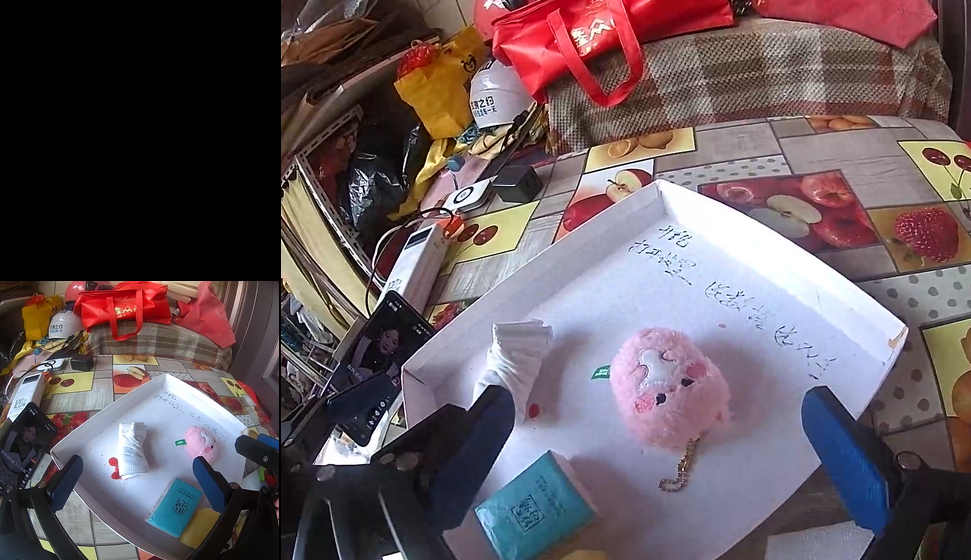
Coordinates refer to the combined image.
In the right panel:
Tell me the distance between the pink plush toy at x=667, y=390 and the spot at x=607, y=151. Answer in a sentence. The vector from the pink plush toy at x=667, y=390 to the spot at x=607, y=151 has a length of 15.2 inches.
What depth would a depth sensor at the camera report for the pink plush toy at x=667, y=390? Answer in a sentence. The camera is separated from the pink plush toy at x=667, y=390 by 6.8 inches.
Need to know if the spot at x=589, y=3 is further from the camera than the spot at x=574, y=400. Reply YES or NO. YES.
Estimate depth: the spot at x=911, y=262. Answer in a sentence. The z-distance from the camera to the spot at x=911, y=262 is 8.2 inches.
